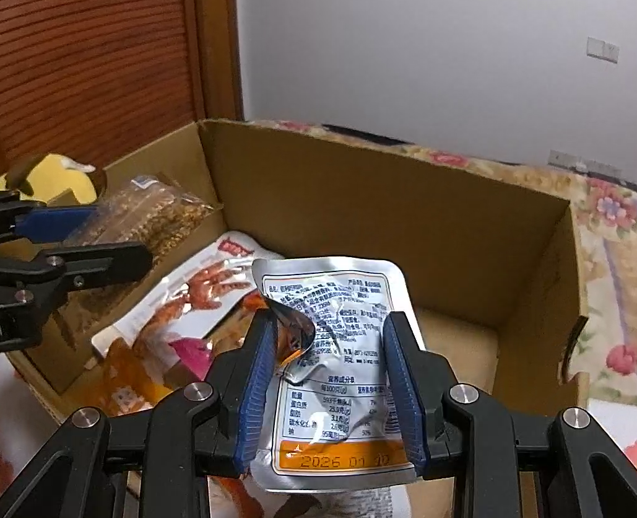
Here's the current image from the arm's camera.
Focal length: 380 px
The real-world distance between the point at 140,201 and the point at 444,24 is approximately one hundred eighty centimetres.
Of the point at 140,201 and the point at 481,407, the more remote from the camera is the point at 140,201.
The depth at the point at 444,24 is one hundred forty-six centimetres.
The additional distance from the camera to the point at 517,138, beyond the point at 195,364, is one hundred forty-two centimetres.
As the crow flies, the point at 481,407 to the point at 517,138 is one hundred ninety-four centimetres.
